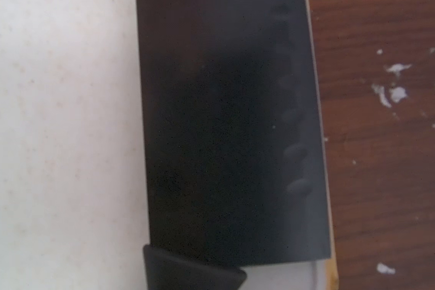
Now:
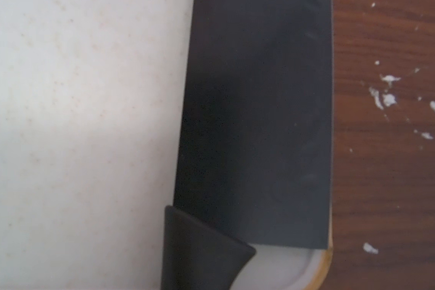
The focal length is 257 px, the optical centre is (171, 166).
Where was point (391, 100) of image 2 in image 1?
[400, 94]
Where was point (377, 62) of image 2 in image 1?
[380, 51]
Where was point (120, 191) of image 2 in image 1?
[107, 249]
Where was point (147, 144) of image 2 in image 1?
[127, 197]
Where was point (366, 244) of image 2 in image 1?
[379, 265]
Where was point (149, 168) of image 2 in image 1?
[132, 221]
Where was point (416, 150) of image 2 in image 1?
out of view
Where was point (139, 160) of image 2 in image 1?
[121, 214]
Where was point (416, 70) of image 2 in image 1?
[431, 50]
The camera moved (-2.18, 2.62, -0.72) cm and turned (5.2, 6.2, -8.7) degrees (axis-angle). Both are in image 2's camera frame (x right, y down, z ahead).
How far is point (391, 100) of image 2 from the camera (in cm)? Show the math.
In image 1: (400, 94)
Lens distortion: small, but non-square pixels can throw off triangulation
Depth ~ 12.7 cm
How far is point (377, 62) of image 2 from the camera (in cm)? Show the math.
In image 1: (380, 51)
Lens distortion: small, but non-square pixels can throw off triangulation
Depth ~ 12.9 cm
